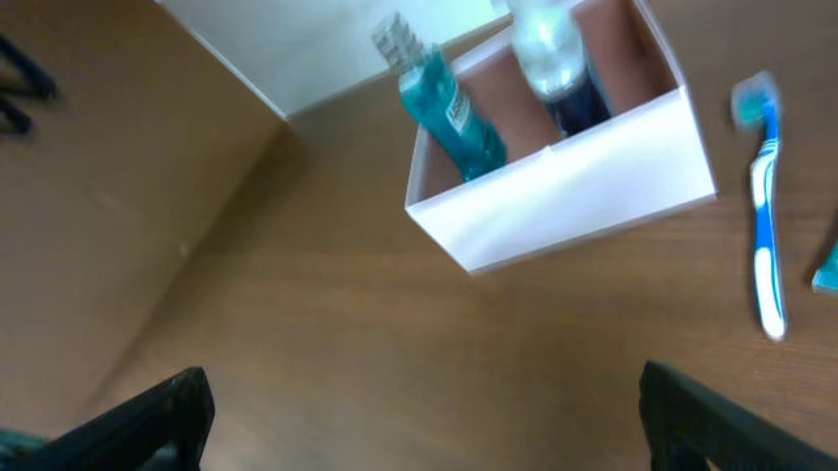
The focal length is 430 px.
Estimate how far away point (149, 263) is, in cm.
88.3
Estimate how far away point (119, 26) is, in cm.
88.1
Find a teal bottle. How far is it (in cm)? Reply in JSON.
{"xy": [435, 98], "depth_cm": 35.3}
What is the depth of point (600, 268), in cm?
29.8
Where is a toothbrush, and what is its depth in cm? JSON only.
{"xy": [754, 102], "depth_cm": 28.4}
